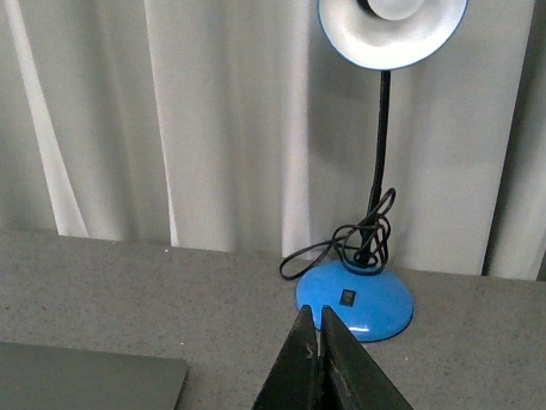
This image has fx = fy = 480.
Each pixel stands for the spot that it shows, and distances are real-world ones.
Tell me how far it is between the point at (x=376, y=221) and the point at (x=105, y=306). -> 13.2 in.
Tell me how far it is between the point at (x=390, y=49) and the point at (x=7, y=246). -> 22.6 in.
Tell me how far it is between the point at (x=278, y=335) and the point at (x=53, y=368). -> 9.1 in.
Given the point at (x=53, y=368) and the point at (x=7, y=246), return the one closer to the camera. -> The point at (x=53, y=368).
How much extra distance from the camera does the point at (x=257, y=150) have compared with the point at (x=278, y=335)? -> 4.2 in.
